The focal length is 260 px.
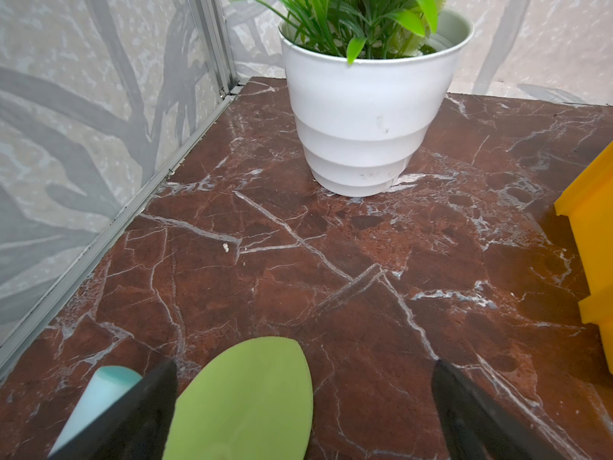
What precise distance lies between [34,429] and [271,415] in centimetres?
13.7

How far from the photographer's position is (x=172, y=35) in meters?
0.340

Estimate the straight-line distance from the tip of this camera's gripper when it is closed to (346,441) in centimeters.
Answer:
7.5

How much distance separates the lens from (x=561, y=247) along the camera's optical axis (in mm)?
202

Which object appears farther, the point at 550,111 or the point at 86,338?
the point at 550,111

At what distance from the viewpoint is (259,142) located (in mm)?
301

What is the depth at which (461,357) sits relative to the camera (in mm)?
160

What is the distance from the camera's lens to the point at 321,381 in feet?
0.511

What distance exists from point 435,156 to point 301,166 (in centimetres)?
14.1

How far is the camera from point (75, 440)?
61 millimetres

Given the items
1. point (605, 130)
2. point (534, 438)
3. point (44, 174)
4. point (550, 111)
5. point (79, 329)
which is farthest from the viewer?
point (550, 111)

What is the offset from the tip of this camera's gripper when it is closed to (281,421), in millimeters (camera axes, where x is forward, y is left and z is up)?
(46, 12, -47)

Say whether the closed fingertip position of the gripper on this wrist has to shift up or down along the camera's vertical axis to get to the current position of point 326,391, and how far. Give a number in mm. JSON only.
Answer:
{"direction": "down", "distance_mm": 38}

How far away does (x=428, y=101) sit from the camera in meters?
0.166

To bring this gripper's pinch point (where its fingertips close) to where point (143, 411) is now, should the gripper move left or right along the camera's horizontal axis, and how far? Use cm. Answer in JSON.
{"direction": "left", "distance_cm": 4.7}

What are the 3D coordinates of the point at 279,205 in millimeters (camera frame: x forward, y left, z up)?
(241, 25, 21)

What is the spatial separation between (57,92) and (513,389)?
412 mm

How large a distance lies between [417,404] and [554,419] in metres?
0.071

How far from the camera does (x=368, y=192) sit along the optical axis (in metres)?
0.233

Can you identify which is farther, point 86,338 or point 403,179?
point 403,179

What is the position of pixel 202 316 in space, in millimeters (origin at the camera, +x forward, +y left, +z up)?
(182, 74, -57)

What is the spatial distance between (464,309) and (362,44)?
0.168 meters

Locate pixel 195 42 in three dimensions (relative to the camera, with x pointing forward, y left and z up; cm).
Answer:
(37.9, 16.4, 26.0)

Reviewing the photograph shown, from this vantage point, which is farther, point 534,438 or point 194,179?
point 194,179

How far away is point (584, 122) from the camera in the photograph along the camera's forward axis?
29.7cm

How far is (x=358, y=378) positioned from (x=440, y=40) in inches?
9.02

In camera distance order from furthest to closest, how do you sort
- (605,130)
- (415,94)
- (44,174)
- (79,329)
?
(605,130)
(44,174)
(79,329)
(415,94)
